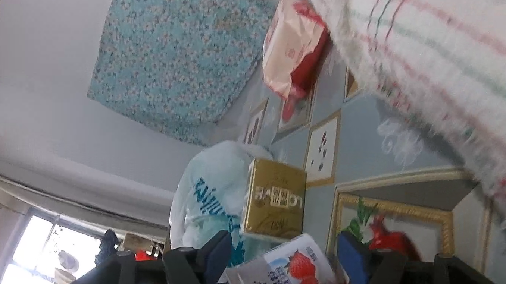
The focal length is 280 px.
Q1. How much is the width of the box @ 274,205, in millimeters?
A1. roughly 55 millimeters

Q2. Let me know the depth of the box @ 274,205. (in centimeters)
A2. Roughly 25.3 centimeters.

